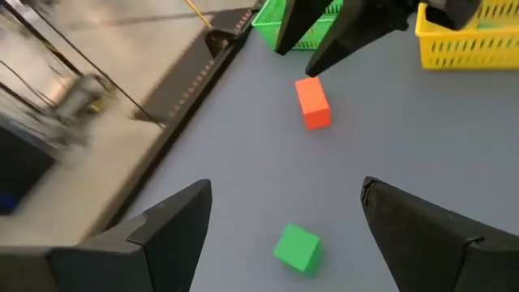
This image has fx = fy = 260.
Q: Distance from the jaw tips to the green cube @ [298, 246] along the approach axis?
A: 75 millimeters
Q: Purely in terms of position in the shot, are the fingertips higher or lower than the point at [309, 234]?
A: higher
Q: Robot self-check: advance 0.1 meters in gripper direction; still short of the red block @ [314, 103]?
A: yep
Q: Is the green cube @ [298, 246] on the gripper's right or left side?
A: right
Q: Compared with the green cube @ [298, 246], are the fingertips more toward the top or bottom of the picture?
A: top
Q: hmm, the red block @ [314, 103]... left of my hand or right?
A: right
